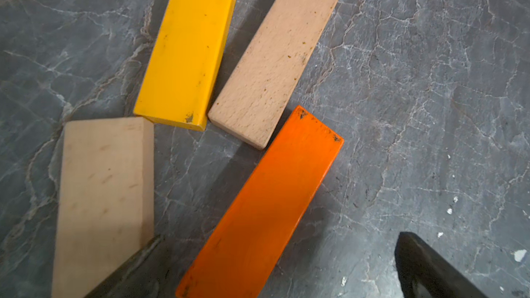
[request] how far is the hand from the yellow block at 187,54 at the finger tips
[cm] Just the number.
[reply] 9
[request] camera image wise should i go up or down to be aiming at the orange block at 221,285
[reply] down
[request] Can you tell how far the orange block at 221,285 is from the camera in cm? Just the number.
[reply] 10
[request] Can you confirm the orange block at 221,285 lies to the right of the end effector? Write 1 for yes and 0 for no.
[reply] 0
